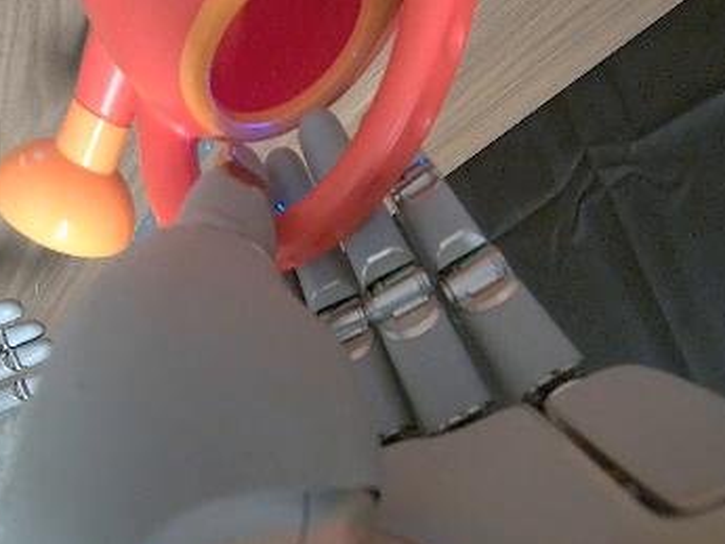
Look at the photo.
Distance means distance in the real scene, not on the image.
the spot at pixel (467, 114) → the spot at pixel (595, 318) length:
196 mm
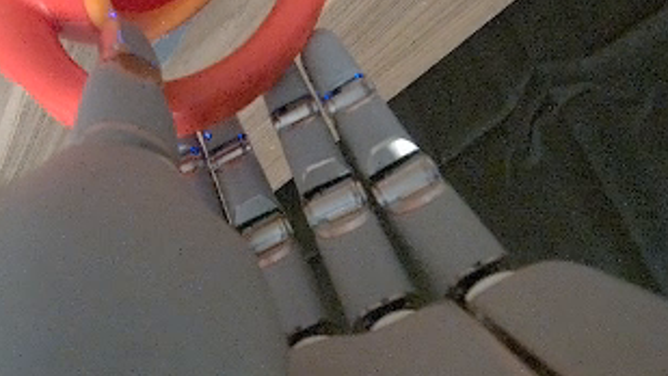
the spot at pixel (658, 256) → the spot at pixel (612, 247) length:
26 mm
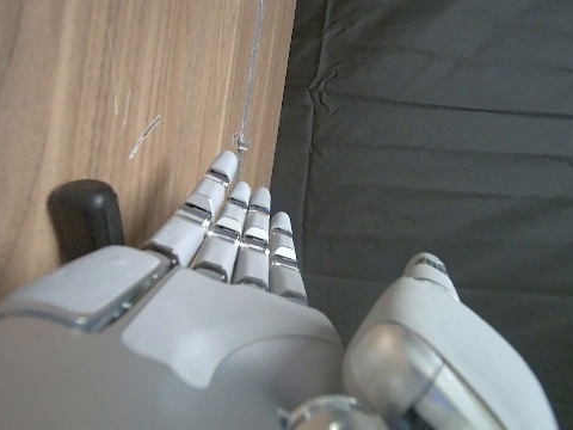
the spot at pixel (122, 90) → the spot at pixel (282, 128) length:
509 mm
